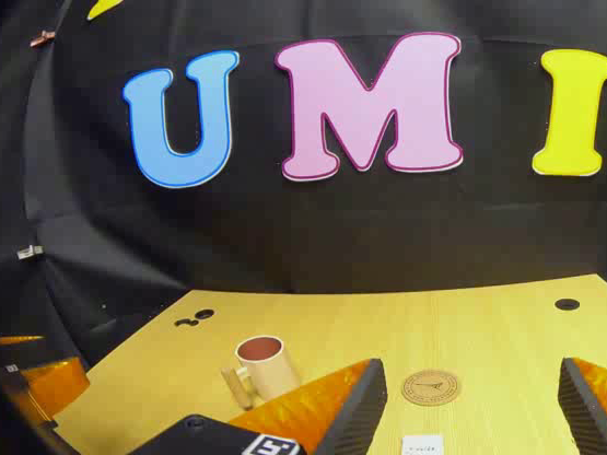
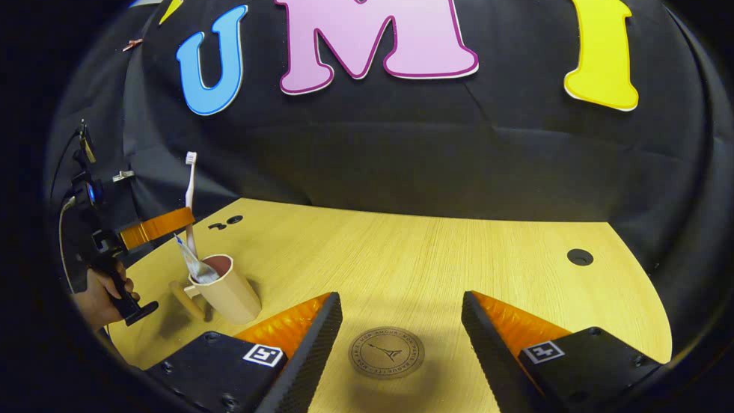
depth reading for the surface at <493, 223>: 46.2 cm.
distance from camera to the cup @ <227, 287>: 26.7 cm.
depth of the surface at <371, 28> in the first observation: 56.9 cm.
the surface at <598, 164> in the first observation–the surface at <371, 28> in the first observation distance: 56.9 cm.
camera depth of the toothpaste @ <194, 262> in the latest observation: 26.0 cm.
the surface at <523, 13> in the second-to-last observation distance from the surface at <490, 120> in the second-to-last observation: 27.1 cm.
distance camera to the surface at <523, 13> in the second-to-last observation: 46.3 cm.
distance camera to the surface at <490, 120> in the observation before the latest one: 56.7 cm.
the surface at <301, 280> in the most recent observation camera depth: 39.8 cm.
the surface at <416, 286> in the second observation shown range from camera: 34.9 cm.
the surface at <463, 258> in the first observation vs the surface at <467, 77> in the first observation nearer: The surface at <467, 77> in the first observation.
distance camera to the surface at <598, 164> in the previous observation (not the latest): 51.2 cm.
